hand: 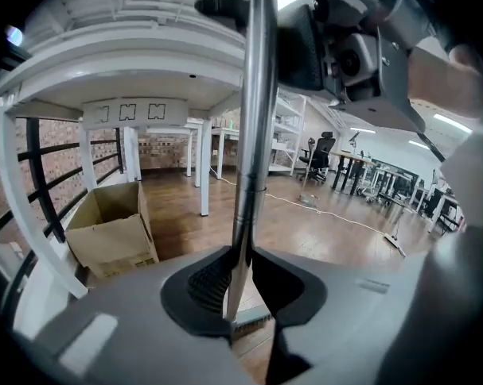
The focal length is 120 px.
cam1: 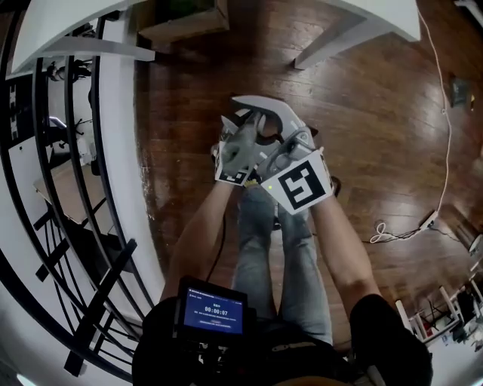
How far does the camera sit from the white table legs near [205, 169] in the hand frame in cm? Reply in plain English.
78.8 cm, roughly.
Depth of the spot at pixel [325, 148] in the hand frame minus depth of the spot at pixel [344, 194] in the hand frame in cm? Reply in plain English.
About 32.5 cm.
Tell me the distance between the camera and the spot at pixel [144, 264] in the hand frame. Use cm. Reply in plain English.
41.3 cm, roughly.
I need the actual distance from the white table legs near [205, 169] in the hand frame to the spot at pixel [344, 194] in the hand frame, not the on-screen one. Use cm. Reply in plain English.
About 261.1 cm apart.
